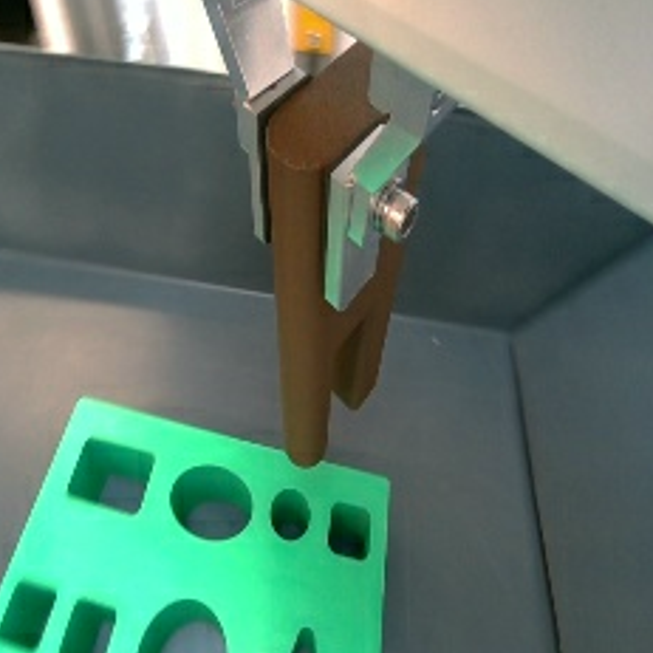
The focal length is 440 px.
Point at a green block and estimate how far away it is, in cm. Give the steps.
Position in the image: (309, 558)
Edges: (17, 549), (384, 567)
Span in pixels = sqrt((384 - 17)^2 + (567 - 549)^2) = 367 px
Physical span: about 23.2 cm
Distance = focal length * physical span / span in pixels = 440 * 23.2 / 367 = 27.8 cm
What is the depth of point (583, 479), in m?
0.325
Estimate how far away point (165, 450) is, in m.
0.310
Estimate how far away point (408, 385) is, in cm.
40.0
